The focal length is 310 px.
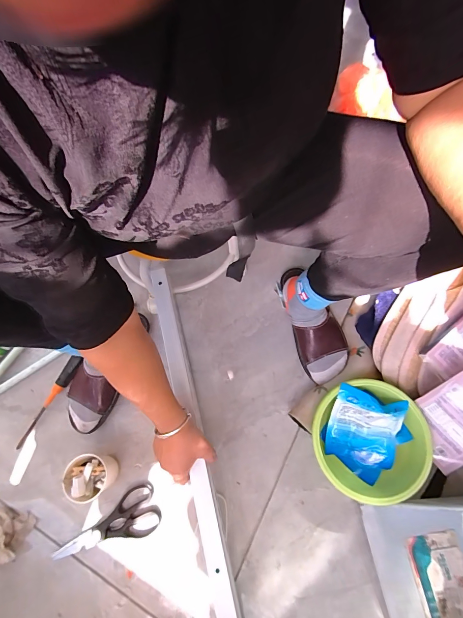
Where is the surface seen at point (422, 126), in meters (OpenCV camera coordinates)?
(0.149, -0.143, 0.242)

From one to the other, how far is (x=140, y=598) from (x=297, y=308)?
22.37 inches

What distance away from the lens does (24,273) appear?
24.7 centimetres

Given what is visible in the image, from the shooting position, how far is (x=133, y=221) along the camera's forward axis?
0.260 metres

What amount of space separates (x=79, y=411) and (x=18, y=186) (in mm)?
540

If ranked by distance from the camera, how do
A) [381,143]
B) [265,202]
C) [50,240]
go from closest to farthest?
[50,240] < [381,143] < [265,202]

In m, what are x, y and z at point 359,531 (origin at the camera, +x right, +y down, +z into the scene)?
(0.221, 0.383, 0.532)

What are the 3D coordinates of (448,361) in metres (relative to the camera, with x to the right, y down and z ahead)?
(0.377, 0.091, 0.536)

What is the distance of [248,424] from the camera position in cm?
61.0

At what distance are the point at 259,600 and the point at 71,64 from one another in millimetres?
716

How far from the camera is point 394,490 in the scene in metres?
0.565

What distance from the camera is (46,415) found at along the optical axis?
2.065ft

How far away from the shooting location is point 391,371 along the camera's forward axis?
22.92 inches

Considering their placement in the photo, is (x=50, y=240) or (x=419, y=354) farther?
(x=419, y=354)

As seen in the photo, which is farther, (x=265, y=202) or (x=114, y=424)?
(x=114, y=424)

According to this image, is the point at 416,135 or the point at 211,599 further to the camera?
the point at 211,599

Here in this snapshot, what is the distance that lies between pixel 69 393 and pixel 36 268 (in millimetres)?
462

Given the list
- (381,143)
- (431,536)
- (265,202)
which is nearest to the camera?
(381,143)

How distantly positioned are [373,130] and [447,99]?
0.331 feet

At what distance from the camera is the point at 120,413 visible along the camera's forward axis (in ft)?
2.067

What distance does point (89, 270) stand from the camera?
0.284 m

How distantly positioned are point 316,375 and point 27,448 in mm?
590

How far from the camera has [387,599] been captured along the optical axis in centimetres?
49.6
